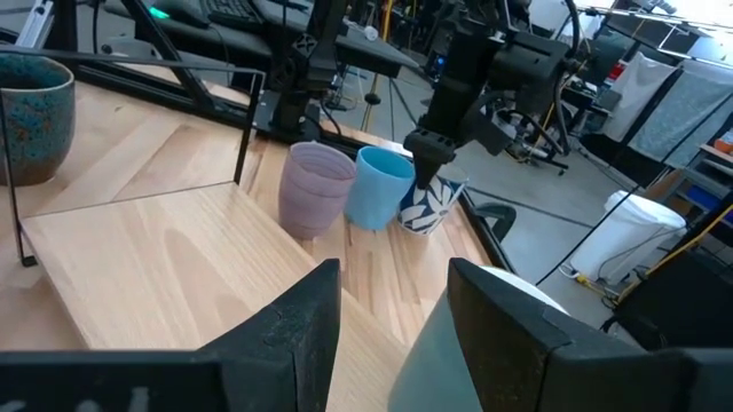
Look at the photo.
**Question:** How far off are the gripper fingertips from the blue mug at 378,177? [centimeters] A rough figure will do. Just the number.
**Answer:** 40

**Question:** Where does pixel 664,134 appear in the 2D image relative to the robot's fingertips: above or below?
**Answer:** above

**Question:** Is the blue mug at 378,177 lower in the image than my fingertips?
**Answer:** no

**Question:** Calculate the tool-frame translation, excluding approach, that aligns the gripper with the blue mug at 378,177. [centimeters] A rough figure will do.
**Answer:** right by 1, down by 8

